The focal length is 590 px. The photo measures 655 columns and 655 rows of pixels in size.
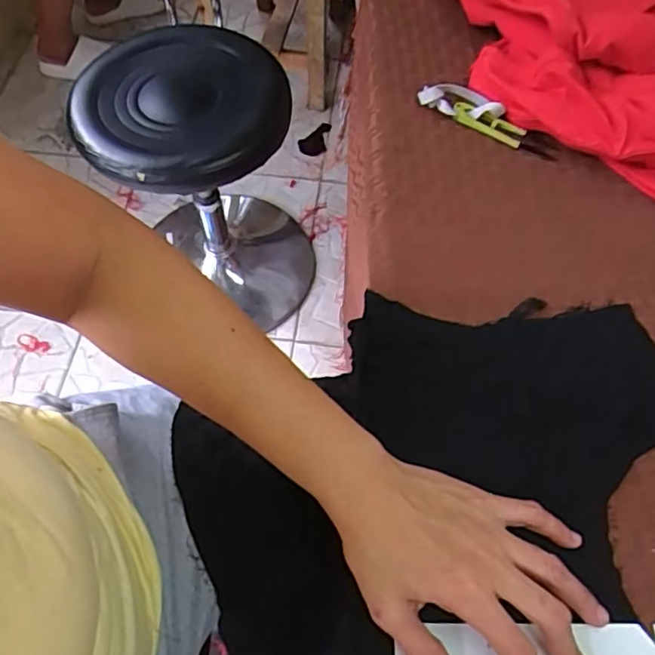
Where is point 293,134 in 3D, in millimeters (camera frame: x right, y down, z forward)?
(-83, -463, 1424)

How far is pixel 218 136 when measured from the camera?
32.66 inches

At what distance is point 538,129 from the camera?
1.739 feet

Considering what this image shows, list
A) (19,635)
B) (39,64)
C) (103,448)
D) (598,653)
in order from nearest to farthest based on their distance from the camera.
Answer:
1. (19,635)
2. (598,653)
3. (103,448)
4. (39,64)

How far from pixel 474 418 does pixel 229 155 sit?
0.549 m

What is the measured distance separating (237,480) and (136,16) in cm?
156.8

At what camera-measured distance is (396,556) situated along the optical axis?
334 mm

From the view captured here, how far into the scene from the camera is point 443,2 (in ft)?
2.059

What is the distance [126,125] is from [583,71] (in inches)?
24.24

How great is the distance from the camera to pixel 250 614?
54.3 cm

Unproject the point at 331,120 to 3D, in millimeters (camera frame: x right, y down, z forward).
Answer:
(10, -516, 1477)

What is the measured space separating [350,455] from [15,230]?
21.3cm

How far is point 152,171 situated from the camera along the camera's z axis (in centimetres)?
79.9

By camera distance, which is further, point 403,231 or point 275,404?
point 403,231

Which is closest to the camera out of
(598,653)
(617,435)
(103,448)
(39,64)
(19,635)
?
(19,635)

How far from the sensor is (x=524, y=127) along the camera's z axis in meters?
0.536

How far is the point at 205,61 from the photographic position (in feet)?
2.990

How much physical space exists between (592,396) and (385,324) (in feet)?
0.503

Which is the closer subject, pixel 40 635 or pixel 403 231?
pixel 40 635

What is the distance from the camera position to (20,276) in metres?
0.308

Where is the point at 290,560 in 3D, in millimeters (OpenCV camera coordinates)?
(-32, 200, 508)

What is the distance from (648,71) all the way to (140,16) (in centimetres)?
149.4
